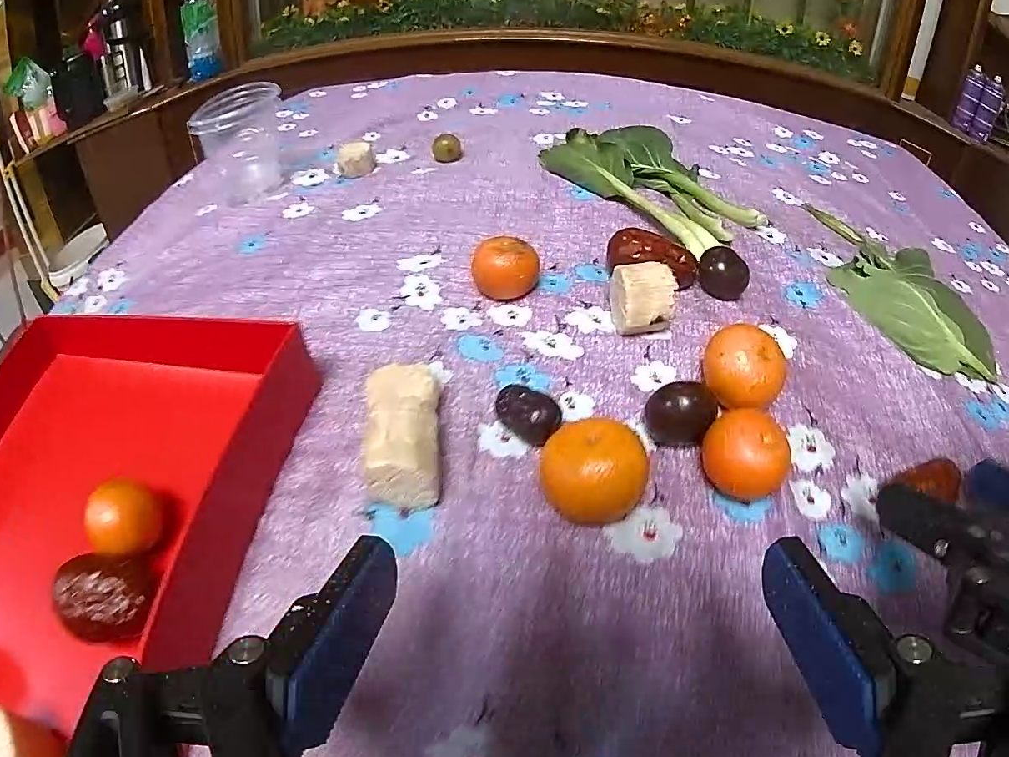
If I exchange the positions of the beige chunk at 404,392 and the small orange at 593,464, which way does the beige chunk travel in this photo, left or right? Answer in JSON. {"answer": "right"}
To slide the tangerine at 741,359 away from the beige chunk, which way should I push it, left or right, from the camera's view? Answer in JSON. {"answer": "right"}
